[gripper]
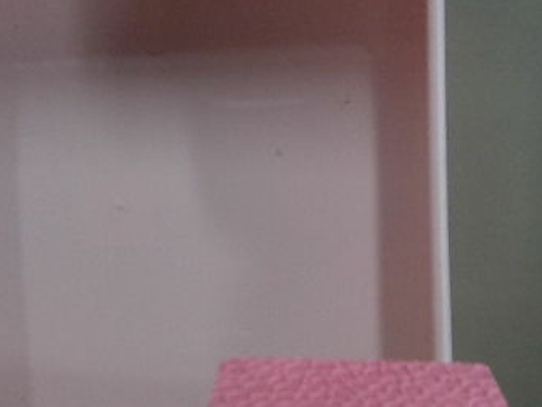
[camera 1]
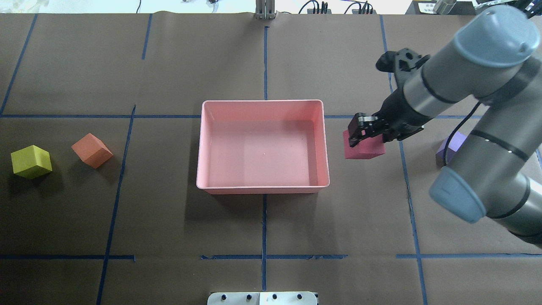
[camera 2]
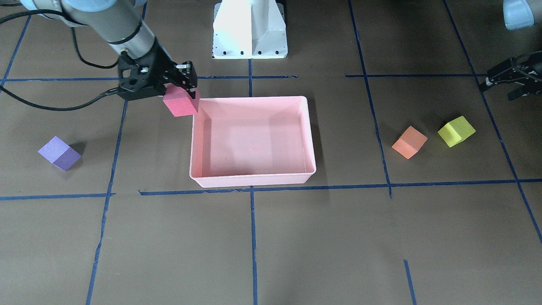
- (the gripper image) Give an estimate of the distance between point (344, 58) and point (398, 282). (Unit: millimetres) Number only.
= 105
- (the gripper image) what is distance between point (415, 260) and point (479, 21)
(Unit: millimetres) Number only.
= 110
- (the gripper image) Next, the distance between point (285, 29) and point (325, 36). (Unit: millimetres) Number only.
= 19
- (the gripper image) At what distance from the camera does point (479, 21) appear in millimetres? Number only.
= 321
